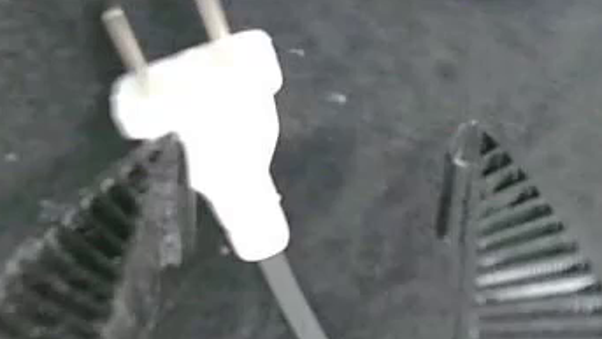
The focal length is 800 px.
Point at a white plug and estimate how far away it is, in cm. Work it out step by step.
Location: (209, 93)
Endpoints: (118, 129), (275, 116)
Apparent size = √((275 - 118)² + (129 - 116)²) = 158 px
True size ≈ 2.4 cm
Depth = focal length × true size / apparent size = 800 × 2.4 / 158 = 12.2 cm
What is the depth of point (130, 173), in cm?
11.2
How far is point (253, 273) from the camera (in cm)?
13.9
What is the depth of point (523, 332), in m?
0.088
